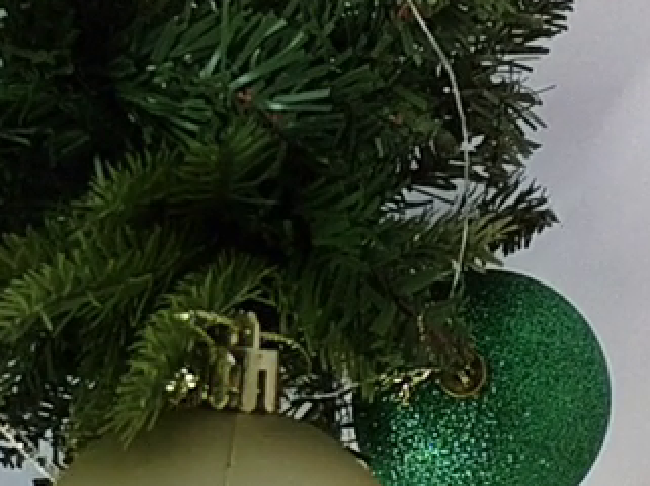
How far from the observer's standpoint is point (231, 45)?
0.506 feet

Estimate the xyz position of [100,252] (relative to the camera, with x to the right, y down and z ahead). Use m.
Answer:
(-0.036, 0.001, 0.108)

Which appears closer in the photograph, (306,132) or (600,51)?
(306,132)

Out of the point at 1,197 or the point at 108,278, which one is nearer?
the point at 108,278

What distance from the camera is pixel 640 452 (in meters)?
0.371

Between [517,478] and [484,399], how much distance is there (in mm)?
24

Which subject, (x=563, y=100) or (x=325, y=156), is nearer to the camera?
(x=325, y=156)

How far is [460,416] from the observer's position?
0.541ft

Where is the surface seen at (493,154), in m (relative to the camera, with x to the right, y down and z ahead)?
(0.043, -0.022, 0.174)

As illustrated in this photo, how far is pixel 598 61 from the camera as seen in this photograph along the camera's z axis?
46.5 centimetres

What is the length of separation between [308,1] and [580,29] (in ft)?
1.280

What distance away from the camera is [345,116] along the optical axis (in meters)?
0.156

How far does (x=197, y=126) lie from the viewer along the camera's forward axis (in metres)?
0.161

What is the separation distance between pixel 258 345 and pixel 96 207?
0.125 feet

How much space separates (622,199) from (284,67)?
34.2cm

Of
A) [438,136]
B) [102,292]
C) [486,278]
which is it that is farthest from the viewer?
[486,278]

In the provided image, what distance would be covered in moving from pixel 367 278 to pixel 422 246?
0.043ft

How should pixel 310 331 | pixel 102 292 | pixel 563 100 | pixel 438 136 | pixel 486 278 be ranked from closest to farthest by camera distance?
pixel 102 292, pixel 310 331, pixel 438 136, pixel 486 278, pixel 563 100

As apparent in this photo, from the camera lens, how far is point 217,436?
0.264 ft

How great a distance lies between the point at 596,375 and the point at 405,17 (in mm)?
104

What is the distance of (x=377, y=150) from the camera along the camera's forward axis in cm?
15.8

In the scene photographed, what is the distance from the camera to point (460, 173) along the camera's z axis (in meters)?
0.170

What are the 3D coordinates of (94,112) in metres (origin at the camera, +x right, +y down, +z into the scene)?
(-0.056, -0.032, 0.162)
